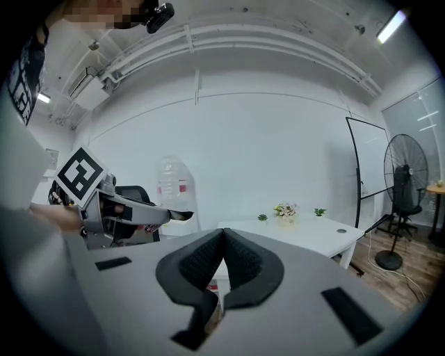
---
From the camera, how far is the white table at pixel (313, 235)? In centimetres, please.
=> 47.1 cm
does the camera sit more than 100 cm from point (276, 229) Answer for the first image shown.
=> No
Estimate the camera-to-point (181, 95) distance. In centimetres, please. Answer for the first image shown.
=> 110.2 cm
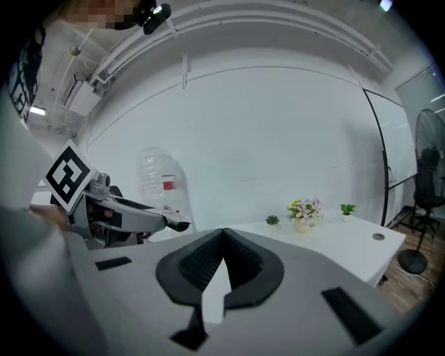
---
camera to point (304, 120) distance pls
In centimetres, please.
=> 67.6 cm
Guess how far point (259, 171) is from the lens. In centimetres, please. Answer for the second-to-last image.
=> 97.5 cm
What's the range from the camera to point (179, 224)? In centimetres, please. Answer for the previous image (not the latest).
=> 70.2 cm
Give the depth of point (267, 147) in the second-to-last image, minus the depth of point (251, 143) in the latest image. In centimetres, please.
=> 23.7 cm
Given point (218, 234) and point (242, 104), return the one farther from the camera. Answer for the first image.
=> Point (242, 104)
